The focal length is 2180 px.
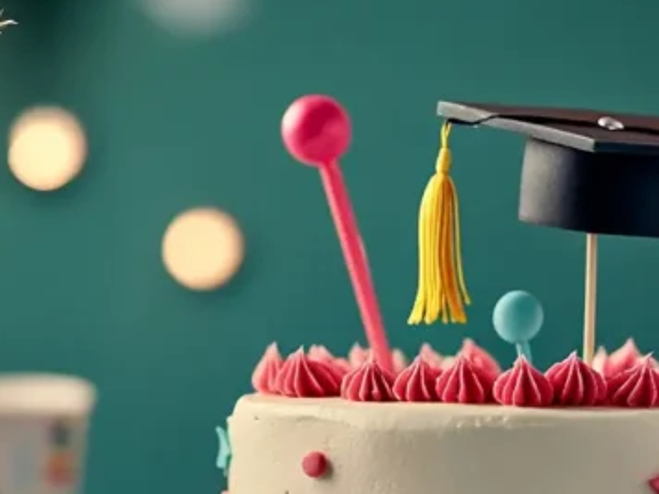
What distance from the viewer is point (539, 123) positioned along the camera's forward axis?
2.04 metres

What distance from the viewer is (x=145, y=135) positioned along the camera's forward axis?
10.7ft

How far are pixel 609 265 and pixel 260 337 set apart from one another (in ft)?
1.73

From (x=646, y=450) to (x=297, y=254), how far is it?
1.37 metres

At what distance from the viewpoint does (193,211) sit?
10.7 ft

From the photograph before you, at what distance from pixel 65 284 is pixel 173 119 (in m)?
0.29

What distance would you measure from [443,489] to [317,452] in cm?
13

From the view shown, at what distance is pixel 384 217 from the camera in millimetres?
3211

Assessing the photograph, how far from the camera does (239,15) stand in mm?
3273

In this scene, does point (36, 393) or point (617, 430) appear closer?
point (617, 430)

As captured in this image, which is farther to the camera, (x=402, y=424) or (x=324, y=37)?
(x=324, y=37)

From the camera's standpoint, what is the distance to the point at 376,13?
10.7 ft

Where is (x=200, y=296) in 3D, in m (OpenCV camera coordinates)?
(-0.19, 0.07, 3.25)

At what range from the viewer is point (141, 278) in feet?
10.7

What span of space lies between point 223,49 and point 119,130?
195mm

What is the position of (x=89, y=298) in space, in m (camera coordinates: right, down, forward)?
(-0.35, 0.08, 3.27)

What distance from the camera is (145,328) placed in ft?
10.7

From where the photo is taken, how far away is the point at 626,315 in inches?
126

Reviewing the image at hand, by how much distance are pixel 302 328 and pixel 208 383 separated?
0.16m

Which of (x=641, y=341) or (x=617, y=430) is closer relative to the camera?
(x=617, y=430)

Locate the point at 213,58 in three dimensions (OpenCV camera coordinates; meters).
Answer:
(-0.17, -0.28, 3.27)
